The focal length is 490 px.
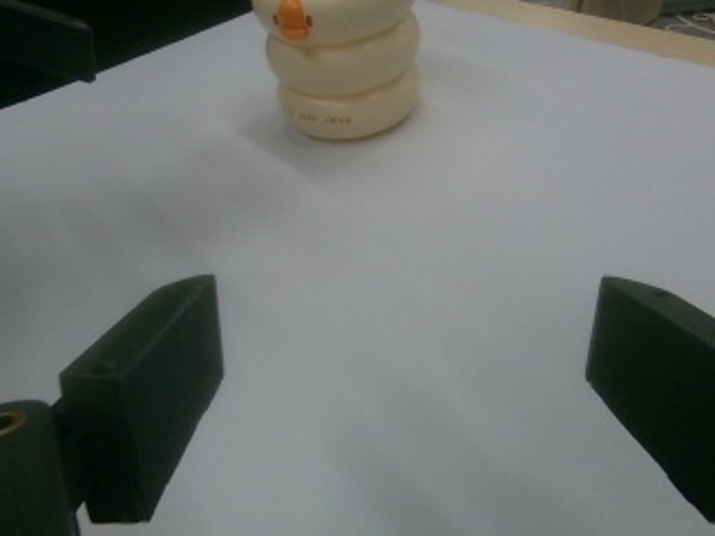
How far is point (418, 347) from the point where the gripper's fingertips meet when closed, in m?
0.106

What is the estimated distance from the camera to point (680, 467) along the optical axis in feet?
0.251

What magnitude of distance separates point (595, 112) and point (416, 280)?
18.9 centimetres

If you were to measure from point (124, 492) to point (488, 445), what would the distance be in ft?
0.468

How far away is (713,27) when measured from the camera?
179.8cm

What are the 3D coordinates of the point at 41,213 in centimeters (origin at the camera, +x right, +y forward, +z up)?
(-20.7, 31.7, 3.6)

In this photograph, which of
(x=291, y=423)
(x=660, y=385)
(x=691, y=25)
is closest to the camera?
(x=660, y=385)

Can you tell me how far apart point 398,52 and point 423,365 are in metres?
0.198

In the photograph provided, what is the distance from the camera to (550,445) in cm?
17.7

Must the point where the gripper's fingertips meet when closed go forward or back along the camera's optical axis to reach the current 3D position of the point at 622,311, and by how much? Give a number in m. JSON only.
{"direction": "back", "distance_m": 0.024}

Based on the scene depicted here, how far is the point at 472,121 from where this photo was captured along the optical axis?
13.04 inches

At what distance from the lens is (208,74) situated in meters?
0.432

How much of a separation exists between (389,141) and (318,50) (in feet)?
0.244

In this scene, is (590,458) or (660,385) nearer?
(660,385)

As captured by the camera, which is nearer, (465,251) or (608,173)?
(465,251)

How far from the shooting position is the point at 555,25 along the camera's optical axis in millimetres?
469

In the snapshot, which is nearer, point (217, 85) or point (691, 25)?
point (217, 85)

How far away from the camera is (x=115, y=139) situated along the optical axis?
0.371m

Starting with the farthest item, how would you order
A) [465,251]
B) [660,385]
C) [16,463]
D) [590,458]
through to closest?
[465,251] → [590,458] → [660,385] → [16,463]

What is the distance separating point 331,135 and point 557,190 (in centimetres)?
14.8

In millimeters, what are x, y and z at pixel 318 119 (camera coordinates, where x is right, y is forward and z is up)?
(-26, 319, 97)

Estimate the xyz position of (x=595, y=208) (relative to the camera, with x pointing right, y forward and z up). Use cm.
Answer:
(12.8, 25.9, 3.2)

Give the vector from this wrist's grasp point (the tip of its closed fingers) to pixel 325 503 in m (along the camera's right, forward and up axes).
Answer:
(-0.021, 0.060, -0.078)

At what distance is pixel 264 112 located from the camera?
0.374 meters

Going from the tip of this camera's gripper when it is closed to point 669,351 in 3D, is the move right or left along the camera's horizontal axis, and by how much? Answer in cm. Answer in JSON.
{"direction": "right", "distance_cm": 4.1}

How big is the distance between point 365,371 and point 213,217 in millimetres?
144

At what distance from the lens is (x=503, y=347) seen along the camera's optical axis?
0.683ft
